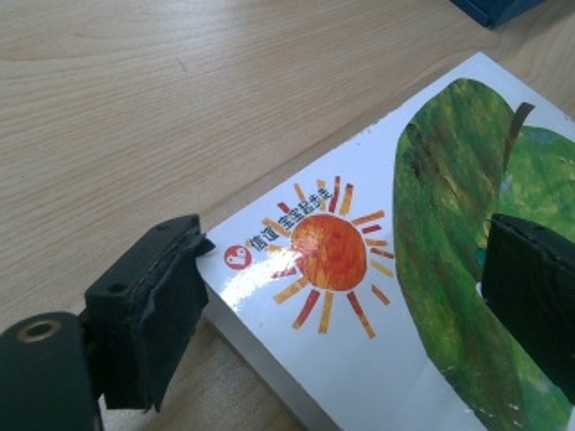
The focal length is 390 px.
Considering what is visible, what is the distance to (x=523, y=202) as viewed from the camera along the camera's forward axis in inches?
5.37

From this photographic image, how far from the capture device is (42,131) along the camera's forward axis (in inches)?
5.62

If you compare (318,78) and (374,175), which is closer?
(374,175)

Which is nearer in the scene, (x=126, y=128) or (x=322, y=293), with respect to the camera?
(x=322, y=293)

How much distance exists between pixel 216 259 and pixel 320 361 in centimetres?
3.5

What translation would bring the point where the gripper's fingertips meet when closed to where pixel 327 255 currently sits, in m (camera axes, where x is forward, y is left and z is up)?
(-0.012, 0.003, -0.003)

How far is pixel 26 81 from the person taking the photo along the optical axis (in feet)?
0.50

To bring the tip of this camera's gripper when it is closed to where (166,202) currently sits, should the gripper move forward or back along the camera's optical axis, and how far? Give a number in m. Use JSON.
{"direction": "forward", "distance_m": 0.025}

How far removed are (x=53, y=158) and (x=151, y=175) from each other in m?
0.03

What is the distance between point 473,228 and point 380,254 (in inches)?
1.47

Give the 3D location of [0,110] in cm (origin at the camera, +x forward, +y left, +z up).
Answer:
(14.4, 10.4, 3.8)

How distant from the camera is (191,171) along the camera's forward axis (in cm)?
14.6

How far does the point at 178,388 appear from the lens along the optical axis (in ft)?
0.36

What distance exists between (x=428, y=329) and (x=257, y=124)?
10.5 centimetres

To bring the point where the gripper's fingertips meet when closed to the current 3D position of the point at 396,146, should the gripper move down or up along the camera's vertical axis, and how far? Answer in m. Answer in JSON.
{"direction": "up", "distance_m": 0.033}

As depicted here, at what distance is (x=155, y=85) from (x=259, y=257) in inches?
4.06

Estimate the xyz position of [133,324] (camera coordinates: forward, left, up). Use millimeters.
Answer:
(66, 26, -18)

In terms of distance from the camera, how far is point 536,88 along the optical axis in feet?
0.69

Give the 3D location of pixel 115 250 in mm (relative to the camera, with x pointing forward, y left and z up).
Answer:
(127, 55, -11)

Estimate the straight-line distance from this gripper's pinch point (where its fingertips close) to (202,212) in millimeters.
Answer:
52

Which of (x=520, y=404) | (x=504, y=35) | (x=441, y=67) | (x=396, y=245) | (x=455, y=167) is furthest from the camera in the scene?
(x=504, y=35)

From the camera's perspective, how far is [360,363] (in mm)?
89

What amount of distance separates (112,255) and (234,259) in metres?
0.05

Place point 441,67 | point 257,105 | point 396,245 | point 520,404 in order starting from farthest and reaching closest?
point 441,67, point 257,105, point 396,245, point 520,404

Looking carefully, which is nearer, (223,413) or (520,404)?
(520,404)

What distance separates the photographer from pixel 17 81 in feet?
0.50

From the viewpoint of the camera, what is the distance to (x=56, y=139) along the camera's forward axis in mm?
142
